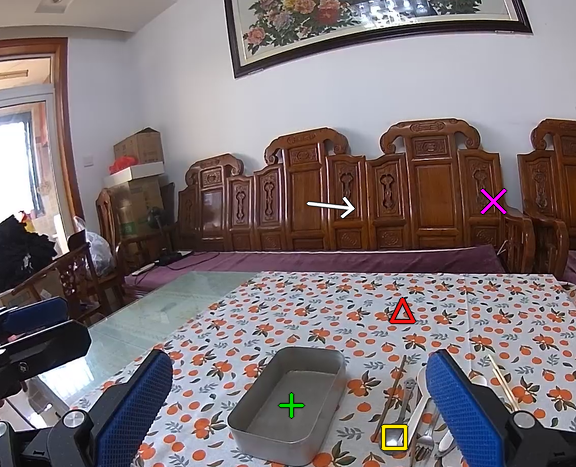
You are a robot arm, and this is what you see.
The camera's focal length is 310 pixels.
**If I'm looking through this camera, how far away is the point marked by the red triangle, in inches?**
Approximately 27.2 in.

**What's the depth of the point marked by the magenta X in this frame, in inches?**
It's about 50.2 in away.

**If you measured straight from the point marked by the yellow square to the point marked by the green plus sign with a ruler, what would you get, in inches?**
Around 6.9 in.

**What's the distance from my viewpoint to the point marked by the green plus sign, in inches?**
Around 17.5 in.

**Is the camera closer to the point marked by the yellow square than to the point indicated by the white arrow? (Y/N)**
Y

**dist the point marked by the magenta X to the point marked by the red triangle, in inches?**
roughly 38.8 in

